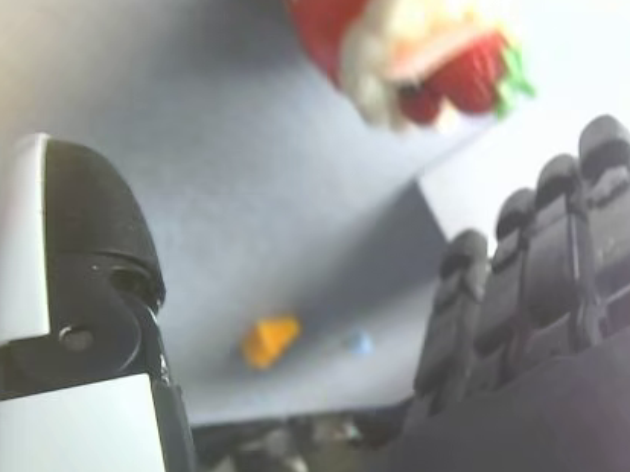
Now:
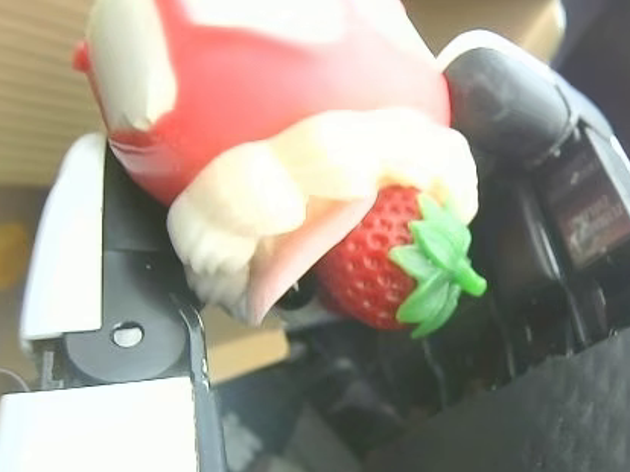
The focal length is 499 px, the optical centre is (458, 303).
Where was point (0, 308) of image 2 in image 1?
[225, 365]
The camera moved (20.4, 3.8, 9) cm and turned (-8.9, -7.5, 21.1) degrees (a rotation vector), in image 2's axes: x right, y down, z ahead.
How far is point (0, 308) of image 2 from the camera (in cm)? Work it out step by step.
Same point in image 1: (225, 365)
Lens distortion: small
Without the rotation = (225, 365) rotated by (8.9, 7.5, -21.1) degrees = (324, 351)
Disparity in x = 324 − 0 = 324 px
Pixels from centre = 324 − 458 = -134 px
Depth = (focal length × move right − pixels from centre × move ahead) ÷ disparity = (499 × 20.4 − (-134) × 9) ÷ 324 = (10179.6 − (-1206)) ÷ 324 = 11385.6 ÷ 324 = 35.1 cm
